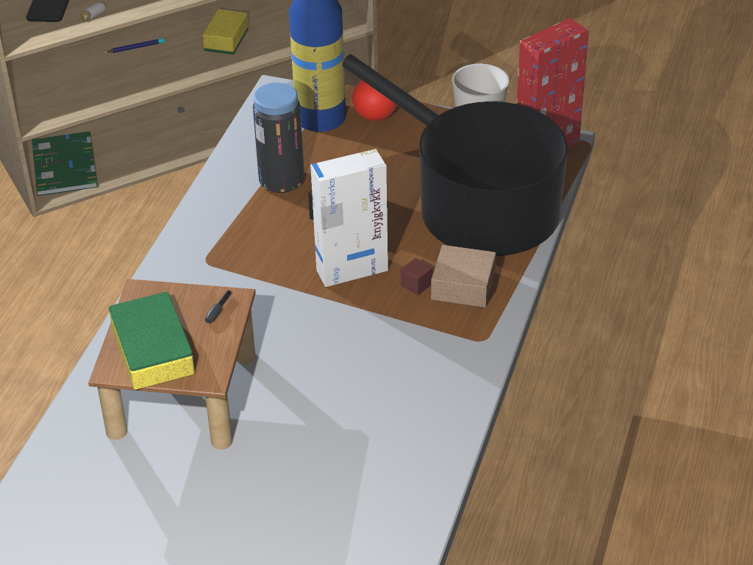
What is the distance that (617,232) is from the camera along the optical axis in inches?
123.70

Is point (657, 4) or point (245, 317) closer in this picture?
point (245, 317)

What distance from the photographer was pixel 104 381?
6.062ft

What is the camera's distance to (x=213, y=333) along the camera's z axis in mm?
1904

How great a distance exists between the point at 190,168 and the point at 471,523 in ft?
3.597

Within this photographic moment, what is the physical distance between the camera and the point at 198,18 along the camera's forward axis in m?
3.382

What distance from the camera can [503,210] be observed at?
6.883ft

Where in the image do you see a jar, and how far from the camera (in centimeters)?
(279,137), 219.1 centimeters

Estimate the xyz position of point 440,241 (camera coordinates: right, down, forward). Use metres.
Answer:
(0.088, -0.056, 2.179)

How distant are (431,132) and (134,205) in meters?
1.179

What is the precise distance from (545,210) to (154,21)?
149.6 centimetres

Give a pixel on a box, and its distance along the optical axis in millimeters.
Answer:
(350, 217), 2049 millimeters

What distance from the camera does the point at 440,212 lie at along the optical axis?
2.142 meters

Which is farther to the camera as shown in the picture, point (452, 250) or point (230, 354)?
point (452, 250)

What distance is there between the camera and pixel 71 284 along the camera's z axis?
3056 millimetres

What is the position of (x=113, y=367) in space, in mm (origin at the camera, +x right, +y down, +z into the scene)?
(-308, 100, 1864)

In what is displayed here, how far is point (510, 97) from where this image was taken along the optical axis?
3.485 meters

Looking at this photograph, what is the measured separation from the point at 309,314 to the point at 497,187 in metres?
0.362

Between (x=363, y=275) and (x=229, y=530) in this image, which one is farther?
(x=363, y=275)
